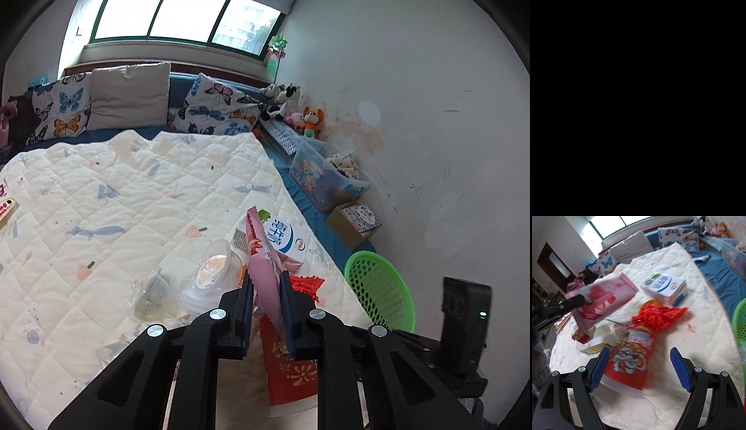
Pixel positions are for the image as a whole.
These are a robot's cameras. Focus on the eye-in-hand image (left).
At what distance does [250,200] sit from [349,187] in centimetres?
72.1

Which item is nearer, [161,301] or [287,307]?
[287,307]

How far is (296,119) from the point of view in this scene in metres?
1.35

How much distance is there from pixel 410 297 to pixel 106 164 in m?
0.81

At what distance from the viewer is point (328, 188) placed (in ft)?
3.27

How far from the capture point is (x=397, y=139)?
34.16 inches

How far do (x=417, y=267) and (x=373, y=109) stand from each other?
936 millimetres

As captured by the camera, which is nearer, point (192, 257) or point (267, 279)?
point (267, 279)

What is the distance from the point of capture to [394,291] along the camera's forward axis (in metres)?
0.49

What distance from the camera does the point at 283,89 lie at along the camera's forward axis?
145.2cm

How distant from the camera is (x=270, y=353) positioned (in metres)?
0.17

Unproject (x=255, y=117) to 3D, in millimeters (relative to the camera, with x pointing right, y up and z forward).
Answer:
(-68, 845, 1439)

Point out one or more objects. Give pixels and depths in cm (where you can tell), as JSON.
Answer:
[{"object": "crumpled clear bag", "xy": [152, 294]}, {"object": "clear bin", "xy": [327, 178]}, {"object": "flat pink wrapper", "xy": [261, 258]}, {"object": "cream quilt", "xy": [132, 198], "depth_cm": 29.1}, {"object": "cardboard box", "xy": [354, 221], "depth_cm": 98.5}]

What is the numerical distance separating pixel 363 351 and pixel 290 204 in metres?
0.39

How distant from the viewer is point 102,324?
154 millimetres

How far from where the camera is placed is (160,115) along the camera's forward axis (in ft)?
3.68

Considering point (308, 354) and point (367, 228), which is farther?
point (367, 228)

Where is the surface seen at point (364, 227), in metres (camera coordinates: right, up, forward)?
(0.517, -0.013, 0.959)
